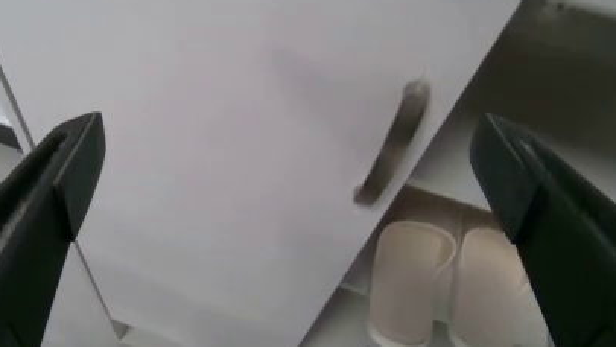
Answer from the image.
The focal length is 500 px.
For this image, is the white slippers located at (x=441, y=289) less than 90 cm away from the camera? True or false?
True.
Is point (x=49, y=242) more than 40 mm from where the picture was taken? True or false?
True.
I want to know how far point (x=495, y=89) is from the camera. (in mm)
486 mm.
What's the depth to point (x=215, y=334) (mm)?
642 mm.
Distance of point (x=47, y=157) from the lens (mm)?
103 mm.
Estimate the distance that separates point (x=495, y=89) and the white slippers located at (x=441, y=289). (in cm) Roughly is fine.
24 cm.
